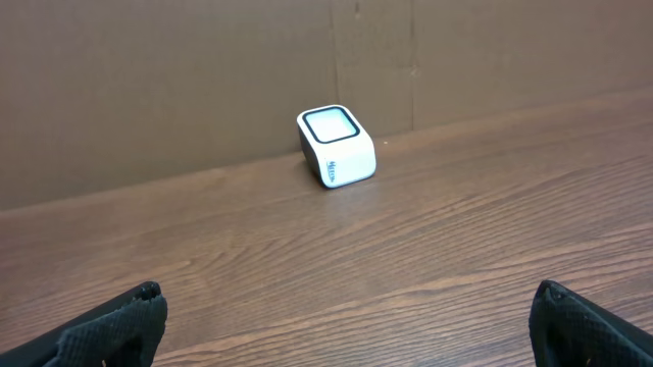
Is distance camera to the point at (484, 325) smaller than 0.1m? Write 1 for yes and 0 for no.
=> 0
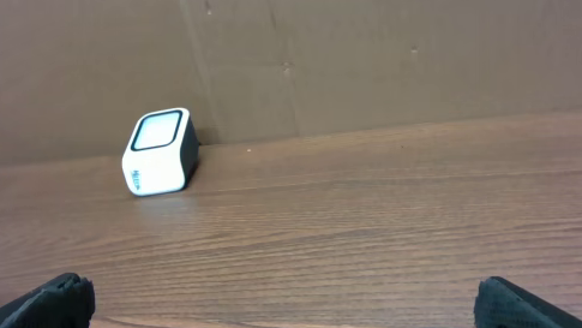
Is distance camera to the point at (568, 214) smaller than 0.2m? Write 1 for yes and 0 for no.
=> 0
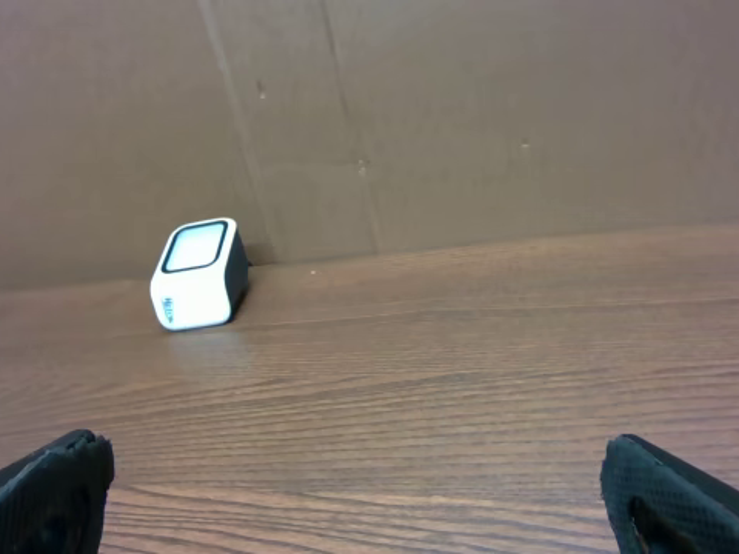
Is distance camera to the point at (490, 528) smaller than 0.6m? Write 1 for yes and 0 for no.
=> 1
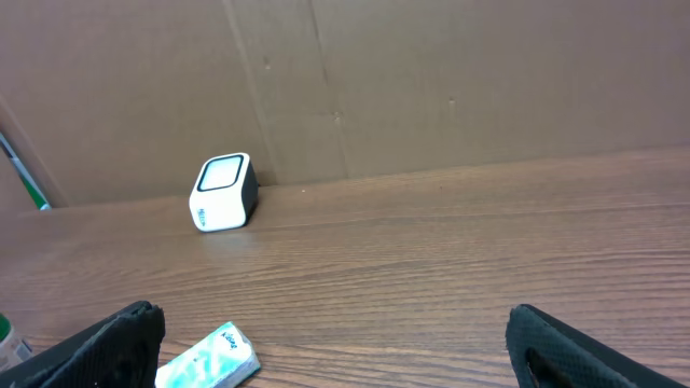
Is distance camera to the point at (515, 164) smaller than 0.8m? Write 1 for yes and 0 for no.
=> 1
